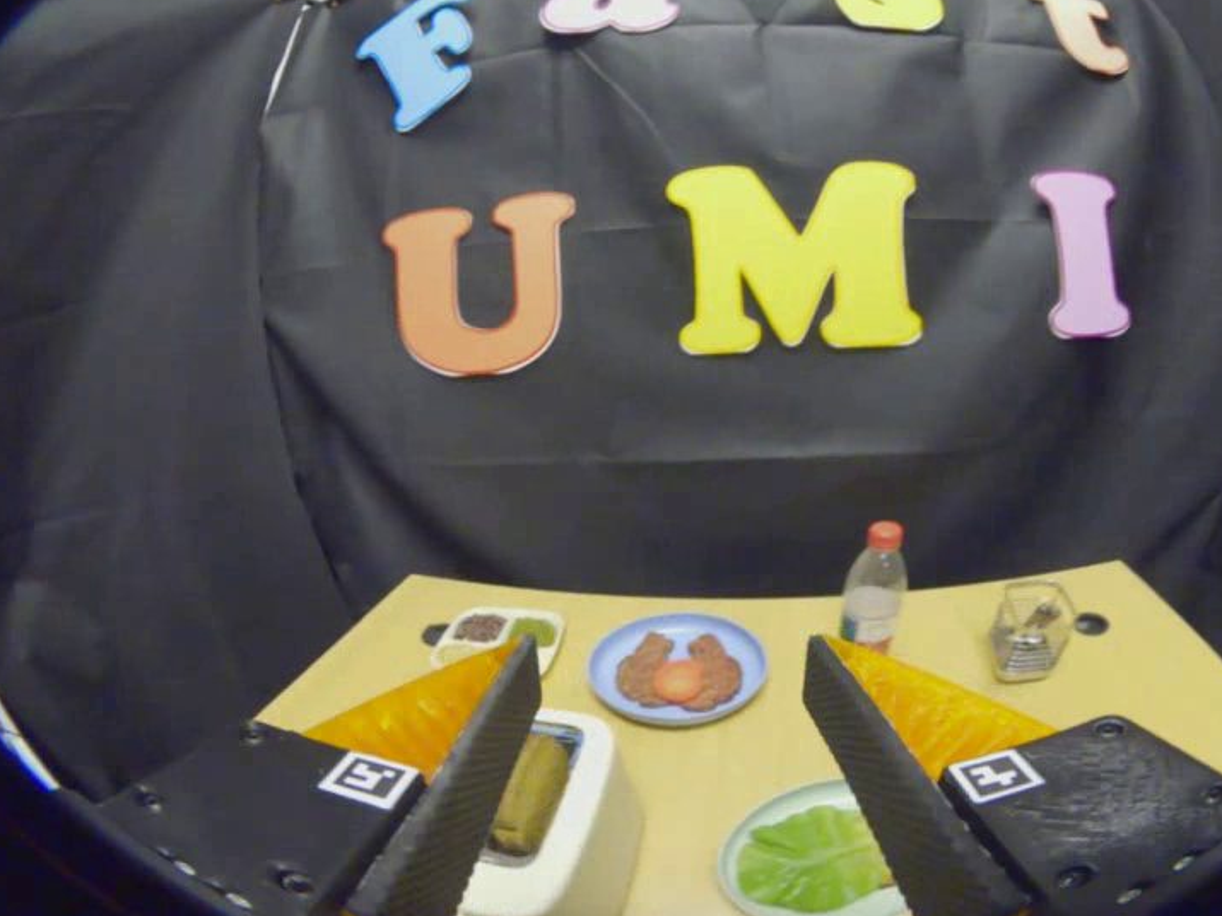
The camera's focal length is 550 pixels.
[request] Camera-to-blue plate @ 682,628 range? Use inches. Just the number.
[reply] 25.6
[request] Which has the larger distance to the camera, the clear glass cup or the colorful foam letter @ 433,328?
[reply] colorful foam letter
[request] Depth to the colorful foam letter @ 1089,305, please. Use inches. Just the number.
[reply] 27.0
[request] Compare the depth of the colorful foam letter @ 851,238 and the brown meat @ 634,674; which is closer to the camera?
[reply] brown meat
